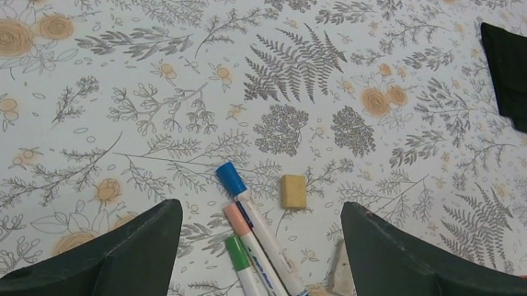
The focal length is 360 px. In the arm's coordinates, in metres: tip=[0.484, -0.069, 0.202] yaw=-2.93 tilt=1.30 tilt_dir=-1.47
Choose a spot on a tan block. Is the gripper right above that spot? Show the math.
Tan block: pixel (292, 183)
Spot straight below the gripper: (186, 264)
Error right in the picture ≈ 0.095 m
Error up in the picture ≈ 0.080 m
Picture right, in the arm's axes = (cos(yaw), sin(yaw)) = (cos(-2.93), sin(-2.93)) = (-0.978, -0.210)
Picture up, in the arm's axes = (-sin(yaw), cos(yaw)) = (0.210, -0.978)
Move = error right * picture right + error up * picture up = 0.095 * (-0.978, -0.210) + 0.080 * (0.210, -0.978) = (-0.076, -0.098) m
Goal = tip + move = (0.484, -0.069) + (-0.076, -0.098) = (0.408, -0.167) m
Distance to move = sqrt((-0.076)^2 + (-0.098)^2) = 0.124 m
Lined up (within 0.02 m)? 0.124 >= 0.02, so no
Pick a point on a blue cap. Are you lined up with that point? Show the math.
Blue cap: pixel (229, 176)
Spot straight below the gripper: (186, 264)
Error right in the picture ≈ 0.031 m
Error up in the picture ≈ 0.077 m
Picture right, in the arm's axes = (cos(yaw), sin(yaw)) = (cos(-2.93), sin(-2.93)) = (-0.978, -0.210)
Picture up, in the arm's axes = (-sin(yaw), cos(yaw)) = (0.210, -0.978)
Move = error right * picture right + error up * picture up = 0.031 * (-0.978, -0.210) + 0.077 * (0.210, -0.978) = (-0.014, -0.082) m
Goal = tip + move = (0.484, -0.069) + (-0.014, -0.082) = (0.470, -0.151) m
Distance to move = sqrt((-0.014)^2 + (-0.082)^2) = 0.083 m
Lined up (within 0.02 m)? 0.083 >= 0.02, so no
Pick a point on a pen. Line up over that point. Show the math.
Pen: pixel (269, 279)
Spot straight below the gripper: (186, 264)
Error right in the picture ≈ 0.073 m
Error up in the picture ≈ -0.011 m
Picture right, in the arm's axes = (cos(yaw), sin(yaw)) = (cos(-2.93), sin(-2.93)) = (-0.978, -0.210)
Picture up, in the arm's axes = (-sin(yaw), cos(yaw)) = (0.210, -0.978)
Move = error right * picture right + error up * picture up = 0.073 * (-0.978, -0.210) + (-0.011) * (0.210, -0.978) = (-0.074, -0.005) m
Goal = tip + move = (0.484, -0.069) + (-0.074, -0.005) = (0.410, -0.074) m
Distance to move = sqrt((-0.074)^2 + (-0.005)^2) = 0.074 m
Lined up to begin with (within 0.02 m)? 0.074 >= 0.02, so no
